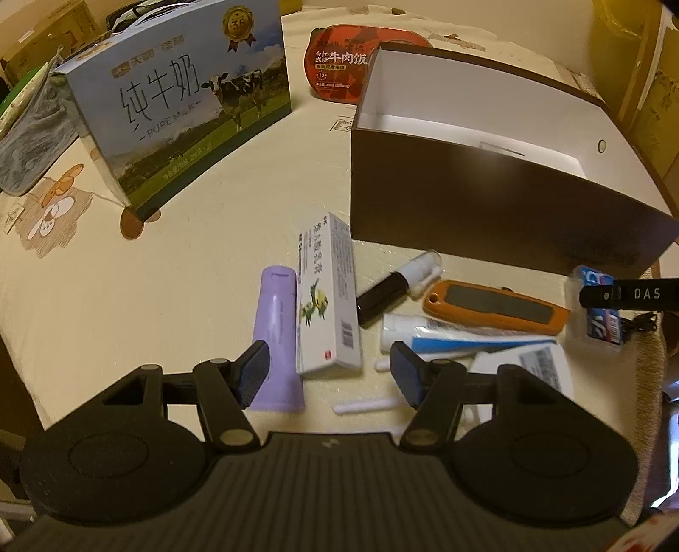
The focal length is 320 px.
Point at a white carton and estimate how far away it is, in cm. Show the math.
Position in the image: (326, 286)
Endpoints: (297, 295), (355, 290)
Size in pixels = sqrt((355 - 297)**2 + (295 - 290)**2) = 58 px
Actual size ~ 4.5 cm
Distance = focal length * actual size / size in pixels = 320 * 4.5 / 58 = 24.8 cm
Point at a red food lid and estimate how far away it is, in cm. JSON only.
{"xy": [338, 50], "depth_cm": 40.1}
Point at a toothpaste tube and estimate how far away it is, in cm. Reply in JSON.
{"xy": [423, 334], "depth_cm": 21.6}
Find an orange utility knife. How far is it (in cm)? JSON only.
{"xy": [465, 303], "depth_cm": 23.8}
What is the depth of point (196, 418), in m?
0.205
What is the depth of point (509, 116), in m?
0.366
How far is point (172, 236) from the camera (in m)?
0.314
